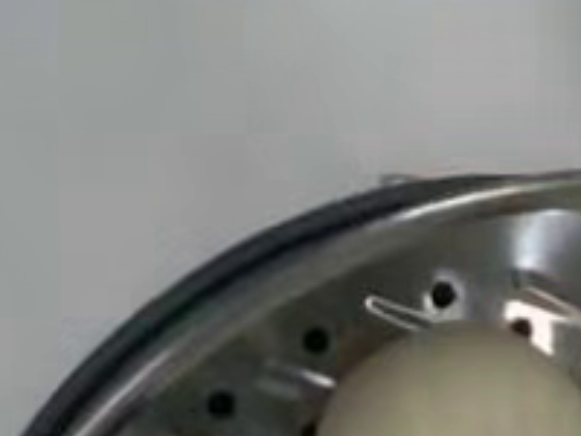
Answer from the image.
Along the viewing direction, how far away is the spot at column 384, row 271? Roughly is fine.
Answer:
around 0.24 m
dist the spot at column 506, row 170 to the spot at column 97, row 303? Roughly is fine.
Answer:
around 0.18 m
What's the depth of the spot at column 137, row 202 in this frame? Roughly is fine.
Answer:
around 0.39 m
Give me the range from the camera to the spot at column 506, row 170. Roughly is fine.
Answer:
around 0.41 m
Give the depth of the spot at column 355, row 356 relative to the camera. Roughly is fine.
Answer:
around 0.24 m
